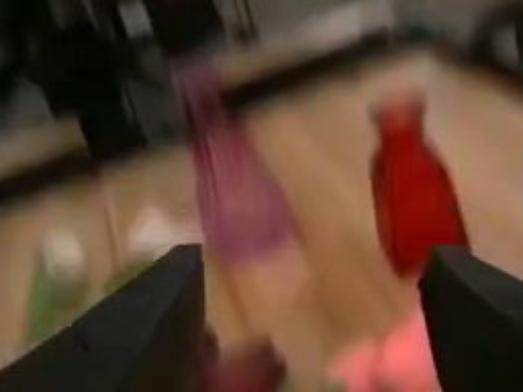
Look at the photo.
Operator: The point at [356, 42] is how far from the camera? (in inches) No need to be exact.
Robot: 30
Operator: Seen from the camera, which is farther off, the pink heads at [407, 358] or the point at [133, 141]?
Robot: point at [133, 141]
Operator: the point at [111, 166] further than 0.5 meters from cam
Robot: Yes
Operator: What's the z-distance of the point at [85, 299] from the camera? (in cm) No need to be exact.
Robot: 51
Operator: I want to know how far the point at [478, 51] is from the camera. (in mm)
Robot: 649
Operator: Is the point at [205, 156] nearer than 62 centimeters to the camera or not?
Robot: Yes
